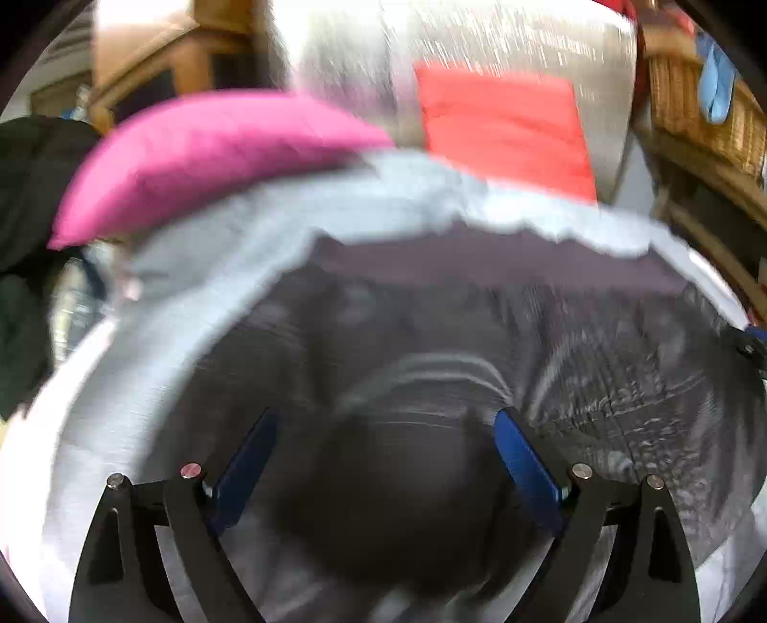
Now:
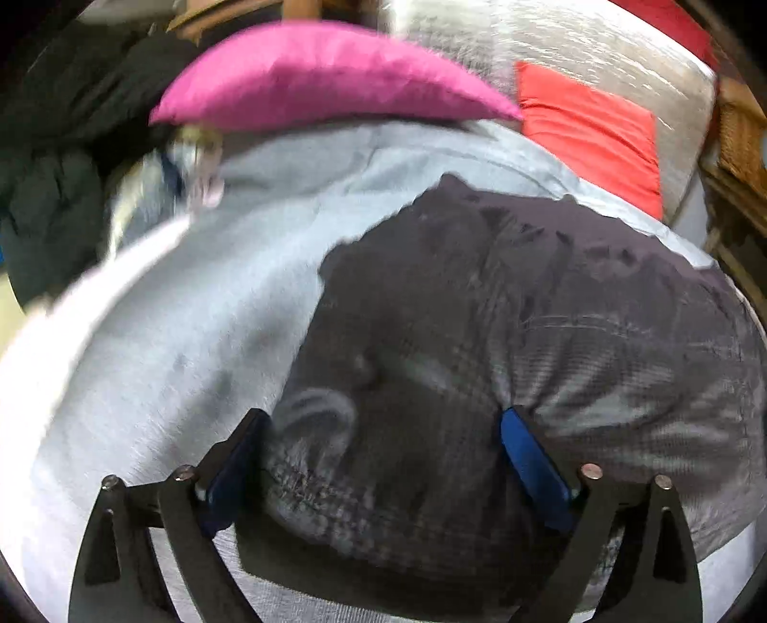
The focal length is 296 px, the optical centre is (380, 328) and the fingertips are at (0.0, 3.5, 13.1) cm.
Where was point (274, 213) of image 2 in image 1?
[179, 304]
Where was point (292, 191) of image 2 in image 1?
[190, 276]
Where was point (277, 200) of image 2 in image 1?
[180, 288]
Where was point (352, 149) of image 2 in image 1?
[228, 227]
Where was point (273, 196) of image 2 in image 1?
[177, 283]
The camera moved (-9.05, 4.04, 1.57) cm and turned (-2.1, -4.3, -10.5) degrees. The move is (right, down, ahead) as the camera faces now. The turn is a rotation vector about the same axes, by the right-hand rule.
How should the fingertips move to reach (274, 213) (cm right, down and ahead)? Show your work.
Same point in image 1: (179, 304)
Lens distortion: too large to triangulate
Depth by eye ~ 25.1 cm
Right of the camera ~ -10.0 cm
Down from the camera ~ -10.8 cm
Offset = (right, down, depth) - fingertips = (-10.0, -10.8, 25.1) - (0.0, 3.5, 13.1) = (-10.0, -14.3, 12.0) cm
Between the fingers? no
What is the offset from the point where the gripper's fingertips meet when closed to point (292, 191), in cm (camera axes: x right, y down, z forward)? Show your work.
Same point in image 1: (190, 276)
Lens distortion: too large to triangulate
Depth by eye ~ 28.1 cm
Right of the camera ~ -9.4 cm
Down from the camera ~ -14.6 cm
Offset = (right, down, depth) - fingertips = (-9.4, -14.6, 28.1) - (0.0, 3.5, 13.1) = (-9.4, -18.1, 15.0) cm
Between the fingers? no
